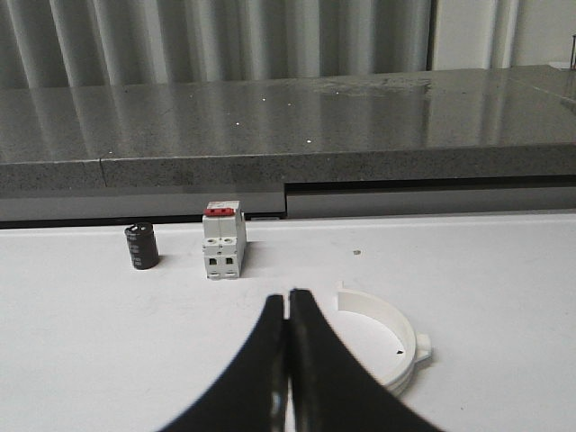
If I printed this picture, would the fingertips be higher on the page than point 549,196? no
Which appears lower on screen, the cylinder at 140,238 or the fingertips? the fingertips
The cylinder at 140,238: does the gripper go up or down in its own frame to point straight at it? down
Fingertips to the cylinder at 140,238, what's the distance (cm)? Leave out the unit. 40.3
